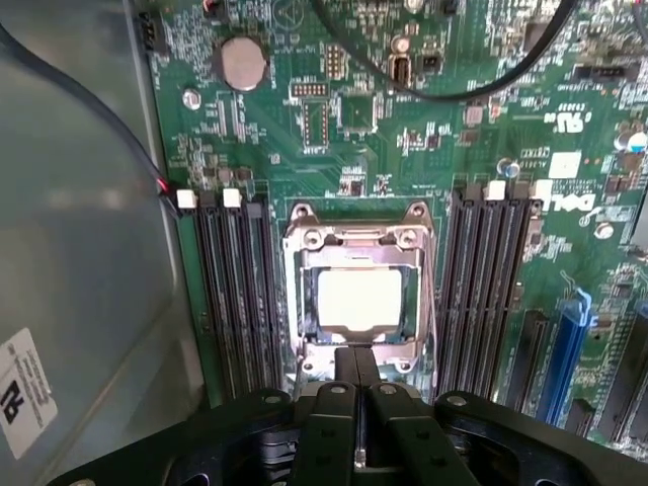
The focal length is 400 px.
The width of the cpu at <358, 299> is 4.3 centimeters.
